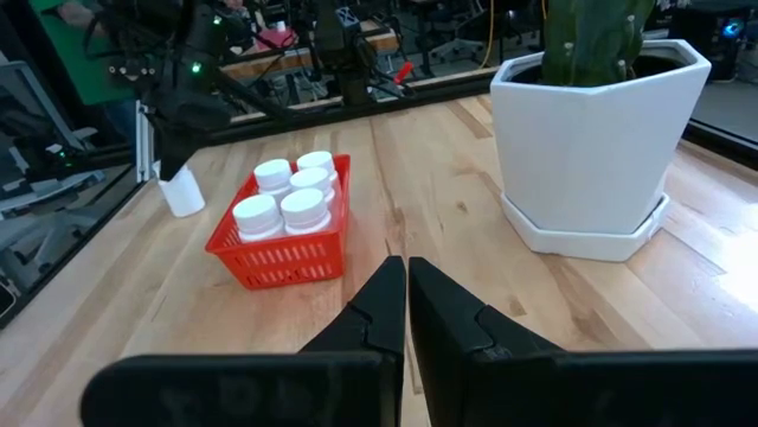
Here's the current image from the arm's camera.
[request] If the bottle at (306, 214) were picked up and set down at the white hexagonal pot at (588, 138), which way would it have moved across the image: left or right?
[reply] Right
[request] Horizontal position check: is the basket at (290, 260) right or left of the tall green cactus in the image?
[reply] Left
[request] Up or down: where is the tall green cactus in the image relative to the white hexagonal pot at (588, 138)?
[reply] Up
[request] As the frame is displayed, does the white hexagonal pot at (588, 138) sit down or up from the bottle?
[reply] Up
[request] When the basket at (290, 260) is moved to the tall green cactus, is the motion up or down in the image?
[reply] Up
[request] Is the width of the bottle over 0.7 inches? Return a boolean.
[reply] True
